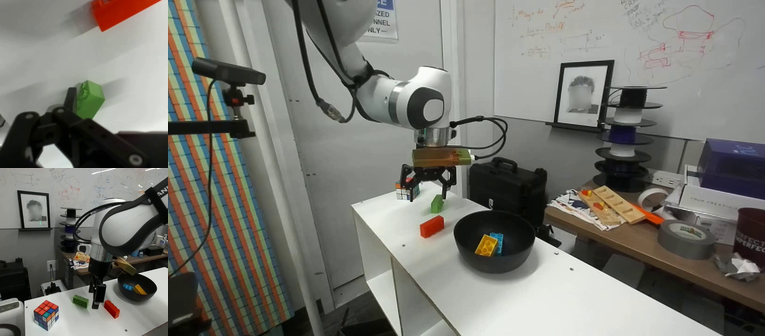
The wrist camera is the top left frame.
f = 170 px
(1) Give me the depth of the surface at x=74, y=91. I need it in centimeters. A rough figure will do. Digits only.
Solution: 15
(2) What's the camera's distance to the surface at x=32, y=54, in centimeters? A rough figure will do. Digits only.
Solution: 19
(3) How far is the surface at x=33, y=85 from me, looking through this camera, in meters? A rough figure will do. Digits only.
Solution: 0.20
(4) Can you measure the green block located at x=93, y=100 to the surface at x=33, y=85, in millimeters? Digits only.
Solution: 73
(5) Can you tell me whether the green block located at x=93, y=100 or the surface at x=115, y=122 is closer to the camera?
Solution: green block located at x=93, y=100
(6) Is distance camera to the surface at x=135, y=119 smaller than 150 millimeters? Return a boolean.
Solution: false
